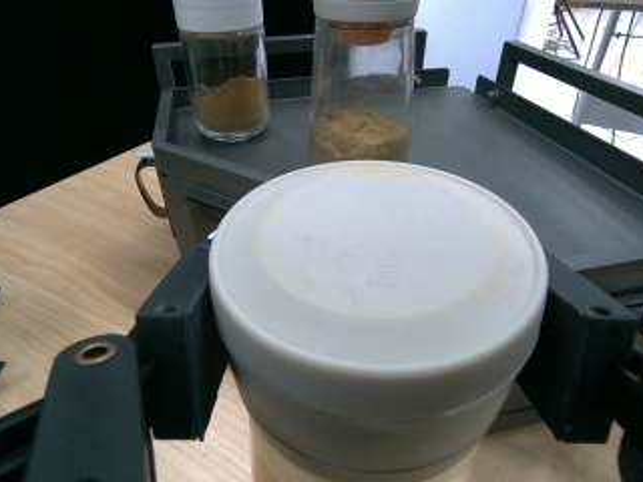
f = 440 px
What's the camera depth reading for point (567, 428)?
approximately 2.9 in

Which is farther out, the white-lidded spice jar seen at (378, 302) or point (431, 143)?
point (431, 143)

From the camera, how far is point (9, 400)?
approximately 10.9 in

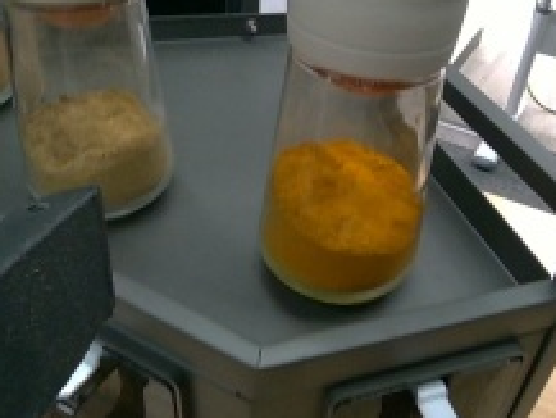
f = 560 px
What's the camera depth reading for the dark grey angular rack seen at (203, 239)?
approximately 9.2 in

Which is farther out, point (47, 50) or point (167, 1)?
point (167, 1)

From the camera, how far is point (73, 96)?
approximately 8.0 in

